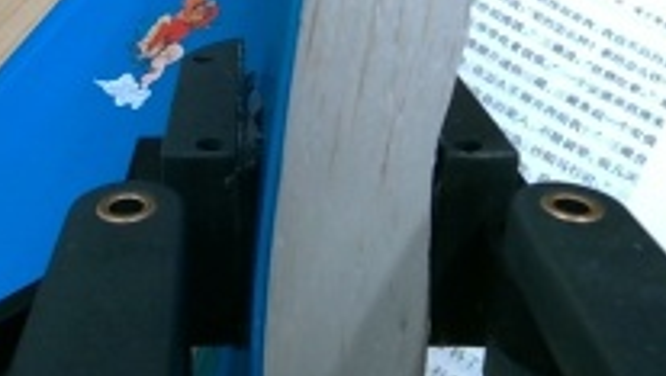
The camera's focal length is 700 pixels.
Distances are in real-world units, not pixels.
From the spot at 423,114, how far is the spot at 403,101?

0.3 cm

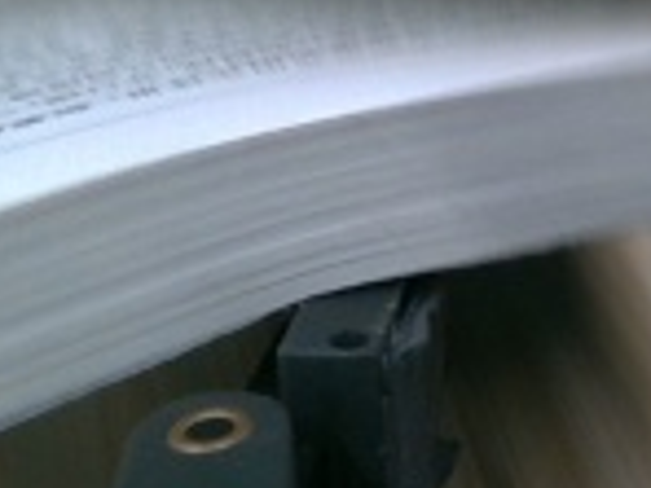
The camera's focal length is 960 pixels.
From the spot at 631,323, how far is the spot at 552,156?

10.6 cm

